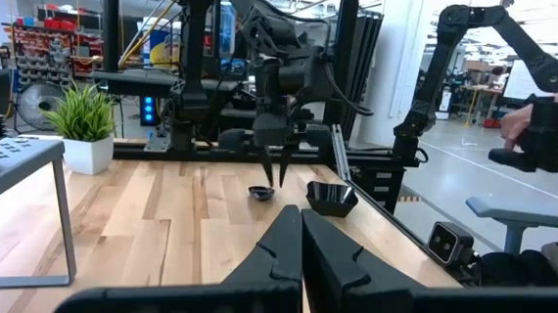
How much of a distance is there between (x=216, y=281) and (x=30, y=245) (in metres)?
0.241

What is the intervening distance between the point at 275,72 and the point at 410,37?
4009mm

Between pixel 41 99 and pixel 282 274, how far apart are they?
164.35 inches

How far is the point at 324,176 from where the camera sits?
0.749 meters

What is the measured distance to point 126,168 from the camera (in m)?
0.658

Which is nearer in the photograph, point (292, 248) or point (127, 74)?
point (292, 248)

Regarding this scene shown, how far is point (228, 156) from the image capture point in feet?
2.521

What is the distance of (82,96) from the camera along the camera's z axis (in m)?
0.594

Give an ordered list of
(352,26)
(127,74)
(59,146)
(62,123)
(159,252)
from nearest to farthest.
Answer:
(59,146)
(159,252)
(62,123)
(352,26)
(127,74)

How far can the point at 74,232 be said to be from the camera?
0.420 metres

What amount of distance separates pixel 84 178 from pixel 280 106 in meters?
0.399

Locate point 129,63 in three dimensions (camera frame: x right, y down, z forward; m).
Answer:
(-0.566, -0.353, 1.196)

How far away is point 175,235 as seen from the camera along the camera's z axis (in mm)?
443

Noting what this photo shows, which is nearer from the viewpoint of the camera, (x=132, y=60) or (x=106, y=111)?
(x=106, y=111)

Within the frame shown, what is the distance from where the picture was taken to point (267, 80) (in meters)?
0.489

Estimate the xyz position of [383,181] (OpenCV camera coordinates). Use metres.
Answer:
(0.287, 0.069, 0.878)

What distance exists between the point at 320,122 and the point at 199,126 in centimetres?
31.3

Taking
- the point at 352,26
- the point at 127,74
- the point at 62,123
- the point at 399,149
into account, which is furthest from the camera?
the point at 127,74

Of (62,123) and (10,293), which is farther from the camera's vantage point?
(62,123)

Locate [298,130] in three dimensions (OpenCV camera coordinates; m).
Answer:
(0.032, -0.044, 0.545)

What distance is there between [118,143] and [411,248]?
66.5 centimetres

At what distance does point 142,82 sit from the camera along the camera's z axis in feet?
3.387

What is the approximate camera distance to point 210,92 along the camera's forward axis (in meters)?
1.059
